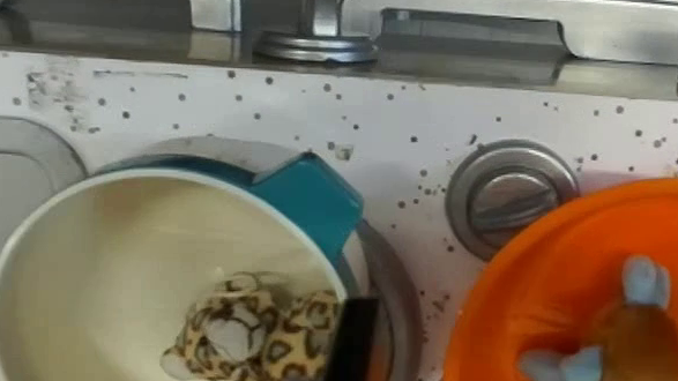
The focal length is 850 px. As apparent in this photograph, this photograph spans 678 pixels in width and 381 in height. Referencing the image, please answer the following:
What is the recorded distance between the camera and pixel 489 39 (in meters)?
0.453

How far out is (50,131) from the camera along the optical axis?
1.206 feet

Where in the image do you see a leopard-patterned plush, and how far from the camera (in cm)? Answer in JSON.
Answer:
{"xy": [241, 334], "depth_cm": 31.9}

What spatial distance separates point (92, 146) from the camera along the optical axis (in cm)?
36.7

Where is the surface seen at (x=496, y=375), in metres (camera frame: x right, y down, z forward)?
(0.060, 0.071, 0.317)

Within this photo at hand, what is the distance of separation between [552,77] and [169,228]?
171 millimetres

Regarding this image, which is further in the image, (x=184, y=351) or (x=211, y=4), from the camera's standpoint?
(x=211, y=4)

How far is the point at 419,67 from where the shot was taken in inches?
14.39

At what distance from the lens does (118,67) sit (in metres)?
0.356

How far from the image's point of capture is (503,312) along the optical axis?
312 mm

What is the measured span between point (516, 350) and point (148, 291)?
14.9 centimetres

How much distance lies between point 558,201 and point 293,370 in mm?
123

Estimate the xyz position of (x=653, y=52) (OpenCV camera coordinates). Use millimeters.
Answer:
(167, -74, 435)

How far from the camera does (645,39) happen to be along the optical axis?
1.430ft

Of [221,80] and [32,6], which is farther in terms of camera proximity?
[32,6]

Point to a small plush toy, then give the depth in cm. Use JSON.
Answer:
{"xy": [641, 357], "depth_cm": 28.7}

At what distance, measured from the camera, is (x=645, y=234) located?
296mm

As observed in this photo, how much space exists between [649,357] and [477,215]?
92 millimetres
